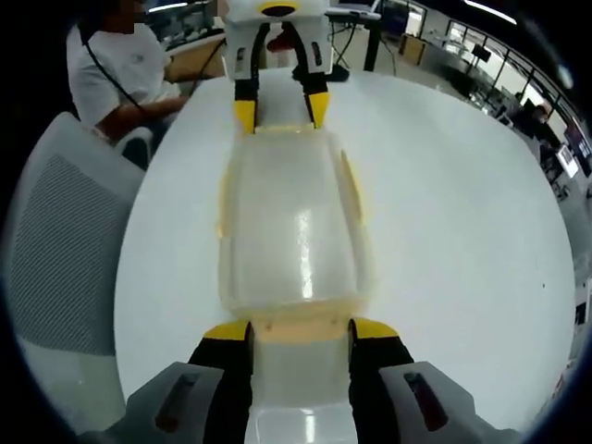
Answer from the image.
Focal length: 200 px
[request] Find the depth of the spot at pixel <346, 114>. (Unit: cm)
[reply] I'd say 21.8 cm.
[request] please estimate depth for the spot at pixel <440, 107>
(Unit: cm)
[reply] I'd estimate 26.5 cm.
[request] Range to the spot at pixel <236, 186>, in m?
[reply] The spot at pixel <236, 186> sits about 0.165 m away.
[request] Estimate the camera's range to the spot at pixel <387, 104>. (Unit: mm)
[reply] Maybe 241 mm.
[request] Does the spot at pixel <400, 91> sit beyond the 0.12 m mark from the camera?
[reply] yes
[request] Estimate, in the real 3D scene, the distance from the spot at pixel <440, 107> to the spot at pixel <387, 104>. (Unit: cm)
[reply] Estimated: 16.2 cm.
